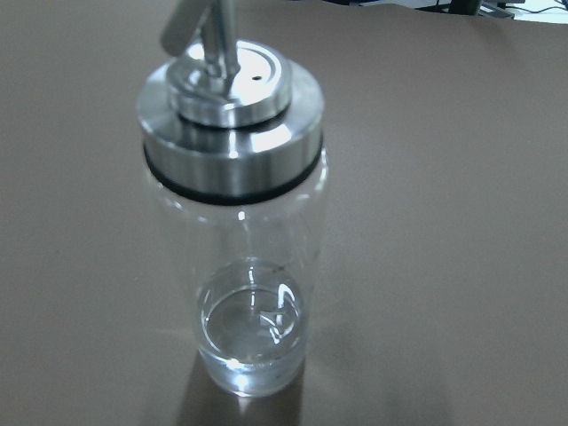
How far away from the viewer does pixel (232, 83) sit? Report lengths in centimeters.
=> Looks like 10.2 centimeters.
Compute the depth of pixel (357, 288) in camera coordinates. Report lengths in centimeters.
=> The camera is 26.2 centimeters from pixel (357, 288).
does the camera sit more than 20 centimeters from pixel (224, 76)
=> No.
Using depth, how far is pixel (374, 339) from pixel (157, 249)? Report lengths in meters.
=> Roughly 0.150 meters in a straight line.
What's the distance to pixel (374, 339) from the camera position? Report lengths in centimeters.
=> Estimated at 24.1 centimeters.
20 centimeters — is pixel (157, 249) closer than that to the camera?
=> No.
